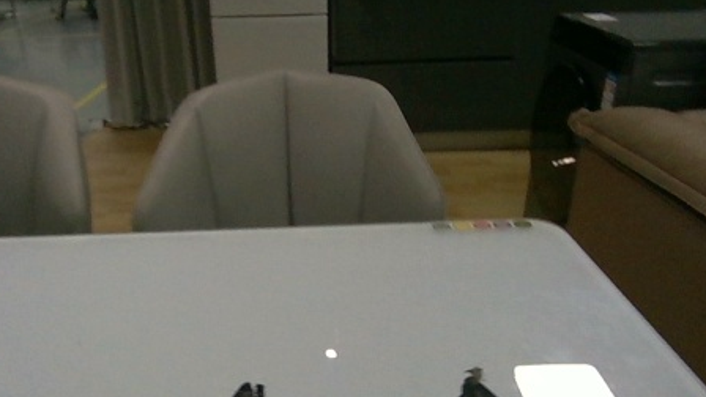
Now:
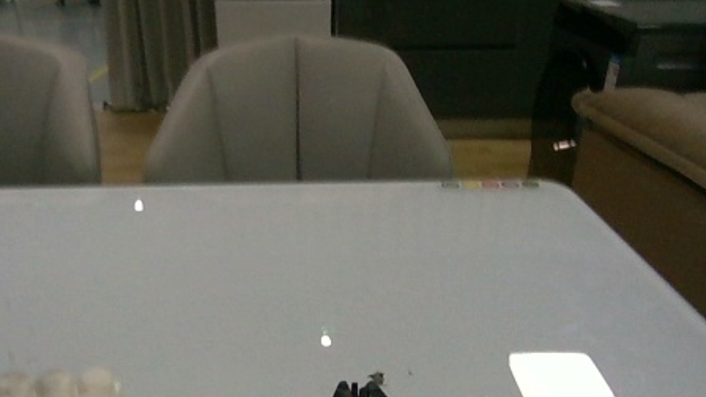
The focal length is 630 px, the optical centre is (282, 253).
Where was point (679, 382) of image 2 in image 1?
out of view
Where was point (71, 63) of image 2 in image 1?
[59, 106]
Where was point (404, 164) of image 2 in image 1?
[395, 202]
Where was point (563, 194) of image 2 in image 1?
[556, 235]
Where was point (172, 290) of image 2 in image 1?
[157, 352]
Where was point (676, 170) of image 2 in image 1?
[674, 194]
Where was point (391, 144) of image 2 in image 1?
[382, 182]
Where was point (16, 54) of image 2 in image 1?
[4, 98]
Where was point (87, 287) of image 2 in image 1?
[71, 350]
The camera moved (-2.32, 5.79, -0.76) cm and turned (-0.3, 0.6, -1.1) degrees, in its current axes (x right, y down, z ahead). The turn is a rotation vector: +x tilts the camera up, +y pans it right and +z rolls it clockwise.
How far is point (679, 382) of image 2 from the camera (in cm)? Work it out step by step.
In image 1: out of view, so can't triangulate
Depth by eye ≈ 51.3 cm
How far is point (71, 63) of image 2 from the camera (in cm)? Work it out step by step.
In image 1: (59, 106)
Lens distortion: small
Without the rotation = (59, 106) rotated by (0.3, -0.6, 1.1) degrees = (54, 98)
Disparity in y = 98 - 63 = 35 px
Pixels from centre = 98 - 253 = -155 px
Depth = (focal length · move down - pixels from centre · move ahead) / disparity = (630 · 5.79 - (-155) · (-0.76)) / 35 = (3647.7 - 117.8) / 35 = 3529.9 / 35 = 100.9 cm
